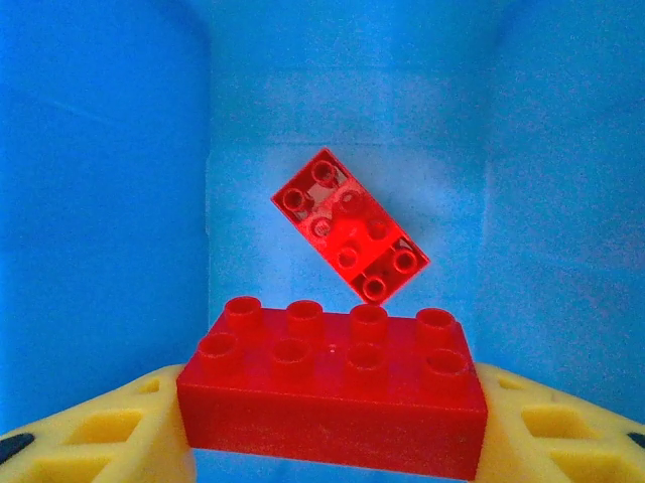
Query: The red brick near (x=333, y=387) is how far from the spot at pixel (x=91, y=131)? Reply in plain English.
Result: approx 94 mm
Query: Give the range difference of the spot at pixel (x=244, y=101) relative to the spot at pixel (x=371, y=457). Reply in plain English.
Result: by 102 mm
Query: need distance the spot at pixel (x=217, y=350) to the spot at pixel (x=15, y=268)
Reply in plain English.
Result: About 50 mm, straight-line.
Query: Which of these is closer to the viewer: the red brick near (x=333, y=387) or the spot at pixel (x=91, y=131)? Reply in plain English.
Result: That would be the red brick near (x=333, y=387).
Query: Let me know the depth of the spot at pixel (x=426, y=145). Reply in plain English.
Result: Somewhere near 172 mm.
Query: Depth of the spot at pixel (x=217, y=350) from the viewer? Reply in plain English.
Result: Approximately 84 mm.
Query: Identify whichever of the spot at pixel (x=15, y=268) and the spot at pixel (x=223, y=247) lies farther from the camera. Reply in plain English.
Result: Probably the spot at pixel (x=223, y=247).
